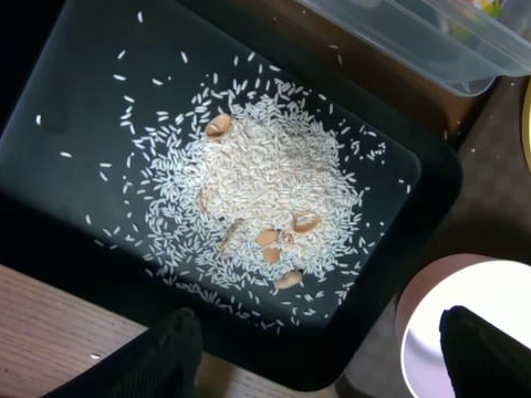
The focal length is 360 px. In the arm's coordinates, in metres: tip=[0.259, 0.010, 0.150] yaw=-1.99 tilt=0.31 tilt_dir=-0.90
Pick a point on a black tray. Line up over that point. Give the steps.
Black tray: pixel (29, 205)
Going straight down, the gripper lands at: (283, 209)
Offset right in the image ≈ -0.162 m
Offset up in the image ≈ 0.003 m
Image right, in the arm's axes = (cos(yaw), sin(yaw)) = (cos(-1.99), sin(-1.99)) = (-0.407, -0.913)
Image up, in the arm's axes = (-sin(yaw), cos(yaw)) = (0.913, -0.407)
Move = offset right × image right + offset up × image up = -0.162 × (-0.407, -0.913) + 0.003 × (0.913, -0.407) = (0.069, 0.147) m
Target = tip + move = (0.259, 0.010) + (0.069, 0.147) = (0.328, 0.157) m
Distance to move = √(0.069² + 0.147²) = 0.162 m
Lined up before moving (within 0.02 m)? 0.162 ≥ 0.02, so no
